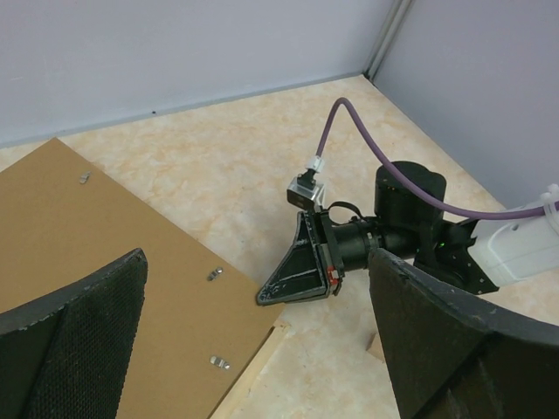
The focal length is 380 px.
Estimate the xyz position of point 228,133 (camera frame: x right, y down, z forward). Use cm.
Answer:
(-9.3, -13.8, 67.6)

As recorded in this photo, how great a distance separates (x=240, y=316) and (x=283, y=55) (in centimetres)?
53.9

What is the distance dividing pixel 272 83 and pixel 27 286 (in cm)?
59.5

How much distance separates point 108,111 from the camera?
627 mm

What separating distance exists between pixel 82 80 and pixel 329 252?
1.500 ft

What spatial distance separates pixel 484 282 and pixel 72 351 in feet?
1.331

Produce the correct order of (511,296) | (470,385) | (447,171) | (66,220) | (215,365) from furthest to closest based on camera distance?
1. (447,171)
2. (511,296)
3. (66,220)
4. (215,365)
5. (470,385)

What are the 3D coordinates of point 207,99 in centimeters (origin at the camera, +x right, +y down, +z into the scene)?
(-14.1, -21.5, 72.7)

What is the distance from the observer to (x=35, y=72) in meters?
0.514

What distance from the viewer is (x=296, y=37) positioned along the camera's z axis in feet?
2.449

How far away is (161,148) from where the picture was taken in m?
0.614

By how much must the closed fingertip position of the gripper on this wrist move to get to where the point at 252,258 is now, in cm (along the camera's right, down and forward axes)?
(-2.9, 5.0, 38.0)

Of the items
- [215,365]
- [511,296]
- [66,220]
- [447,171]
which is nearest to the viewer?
[215,365]

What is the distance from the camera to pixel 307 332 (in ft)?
1.587

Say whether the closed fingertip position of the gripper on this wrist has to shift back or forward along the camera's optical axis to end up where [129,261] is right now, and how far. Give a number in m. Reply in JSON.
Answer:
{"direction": "back", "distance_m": 0.023}

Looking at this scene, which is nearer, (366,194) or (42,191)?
(42,191)

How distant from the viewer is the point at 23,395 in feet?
0.222

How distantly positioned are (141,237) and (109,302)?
0.402 metres

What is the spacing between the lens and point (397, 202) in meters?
0.414

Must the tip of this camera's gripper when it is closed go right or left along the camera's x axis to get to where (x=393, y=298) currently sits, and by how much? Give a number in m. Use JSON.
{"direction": "right", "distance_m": 0.045}

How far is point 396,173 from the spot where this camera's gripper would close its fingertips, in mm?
288

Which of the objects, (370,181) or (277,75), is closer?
(370,181)

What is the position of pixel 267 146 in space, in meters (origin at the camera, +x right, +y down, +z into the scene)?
(-0.022, -0.114, 0.678)

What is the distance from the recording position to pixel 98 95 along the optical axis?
0.595 metres

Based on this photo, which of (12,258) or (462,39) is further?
(462,39)

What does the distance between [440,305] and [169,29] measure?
0.616m

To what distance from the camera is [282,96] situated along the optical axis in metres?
0.782
